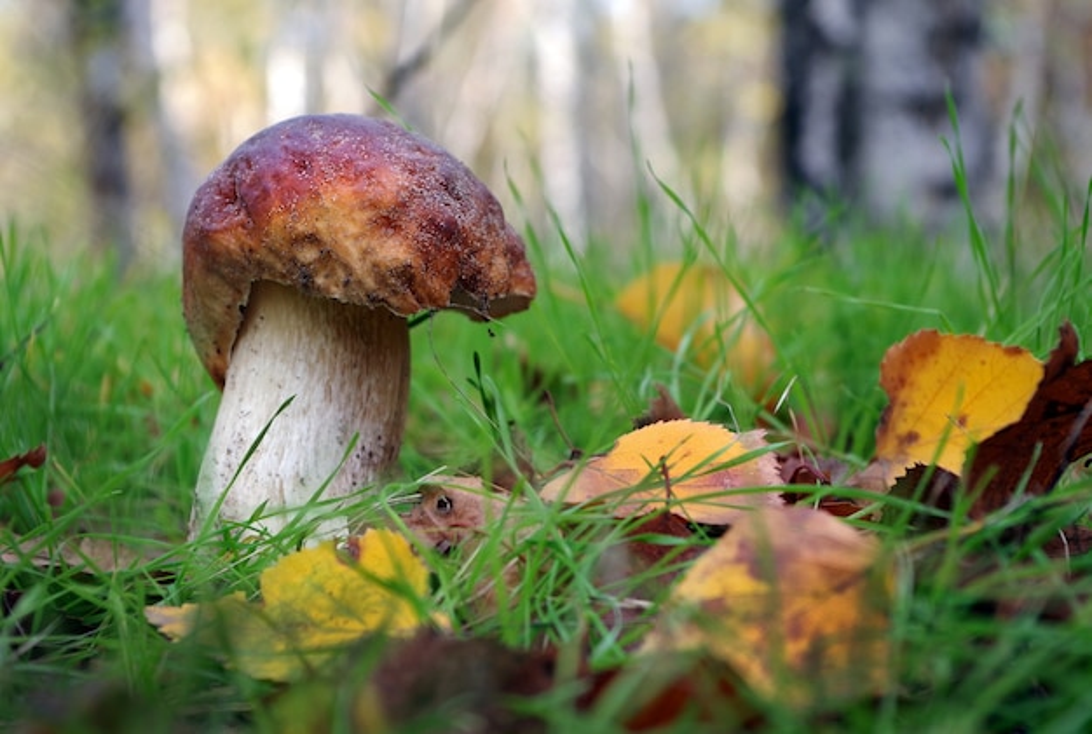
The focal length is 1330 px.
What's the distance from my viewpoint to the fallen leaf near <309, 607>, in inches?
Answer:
About 10.0 inches from the camera.
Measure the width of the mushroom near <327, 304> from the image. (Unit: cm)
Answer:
About 8.7 centimeters.
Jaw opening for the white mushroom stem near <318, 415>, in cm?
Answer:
Probably around 5.0 centimeters.
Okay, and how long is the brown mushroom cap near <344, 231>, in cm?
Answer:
My estimate is 7.8 centimeters.
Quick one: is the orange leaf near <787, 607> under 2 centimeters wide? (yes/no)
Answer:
No.
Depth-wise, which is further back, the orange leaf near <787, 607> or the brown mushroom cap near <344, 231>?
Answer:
I'd go with the brown mushroom cap.
